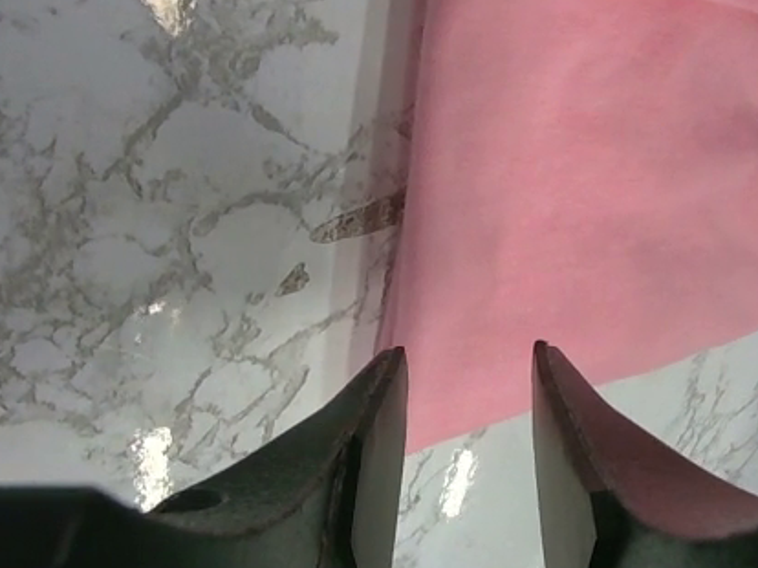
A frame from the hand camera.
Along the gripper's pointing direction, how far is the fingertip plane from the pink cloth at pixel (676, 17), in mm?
76 millimeters
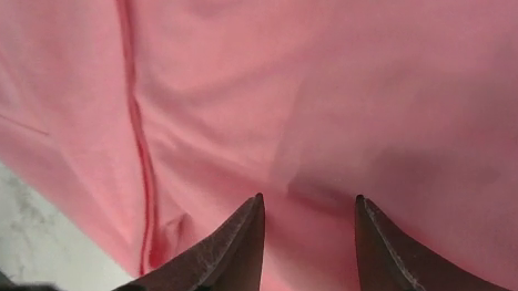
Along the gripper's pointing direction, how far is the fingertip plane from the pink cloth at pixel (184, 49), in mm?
64 millimeters
